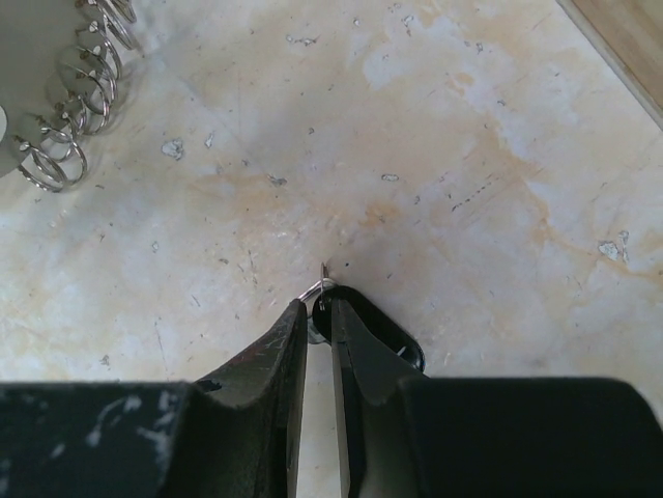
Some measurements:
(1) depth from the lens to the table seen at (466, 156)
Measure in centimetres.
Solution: 15.1 cm
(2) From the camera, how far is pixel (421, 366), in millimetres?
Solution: 155 mm
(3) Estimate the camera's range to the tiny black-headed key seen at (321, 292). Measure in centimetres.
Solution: 15.7 cm
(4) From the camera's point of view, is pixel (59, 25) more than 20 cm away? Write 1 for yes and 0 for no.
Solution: 0
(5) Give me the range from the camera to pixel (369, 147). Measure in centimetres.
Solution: 15.3 cm
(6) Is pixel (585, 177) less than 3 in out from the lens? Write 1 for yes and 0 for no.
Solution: 0
